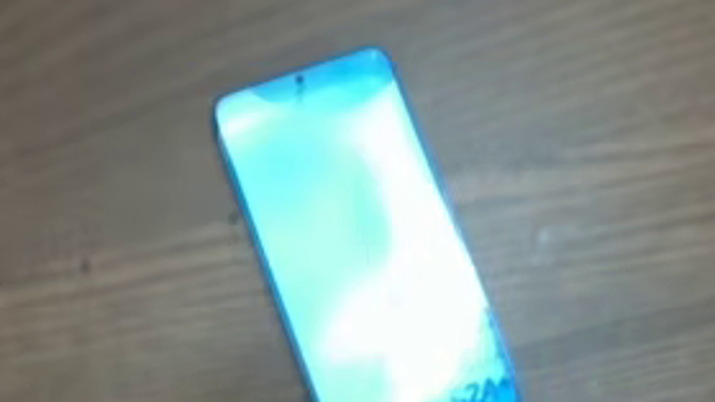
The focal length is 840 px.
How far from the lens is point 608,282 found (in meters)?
0.328

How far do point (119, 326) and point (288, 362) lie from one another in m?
0.065

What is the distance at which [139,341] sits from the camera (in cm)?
32.2

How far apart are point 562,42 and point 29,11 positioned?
0.705 ft

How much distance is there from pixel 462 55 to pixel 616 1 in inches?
2.80

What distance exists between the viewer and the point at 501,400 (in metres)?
0.309

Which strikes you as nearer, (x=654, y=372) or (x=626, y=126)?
(x=654, y=372)

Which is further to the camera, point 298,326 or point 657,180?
point 657,180

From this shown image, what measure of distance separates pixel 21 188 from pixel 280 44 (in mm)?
115

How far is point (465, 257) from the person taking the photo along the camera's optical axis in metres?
0.321

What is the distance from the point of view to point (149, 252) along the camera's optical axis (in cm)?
33.0

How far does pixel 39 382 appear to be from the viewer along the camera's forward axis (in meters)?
0.319

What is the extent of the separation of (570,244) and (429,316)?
6.6 cm

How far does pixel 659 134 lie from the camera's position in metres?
0.341

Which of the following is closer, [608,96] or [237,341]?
[237,341]

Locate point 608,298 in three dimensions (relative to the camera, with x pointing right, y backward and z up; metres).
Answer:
(0.101, -0.327, -0.039)

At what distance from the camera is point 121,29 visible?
349mm

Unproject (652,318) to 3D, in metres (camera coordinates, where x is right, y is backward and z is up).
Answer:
(0.119, -0.325, -0.047)

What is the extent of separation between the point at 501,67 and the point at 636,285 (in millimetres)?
105

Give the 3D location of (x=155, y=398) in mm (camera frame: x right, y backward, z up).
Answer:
(-76, -318, -75)

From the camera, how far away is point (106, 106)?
0.342 m
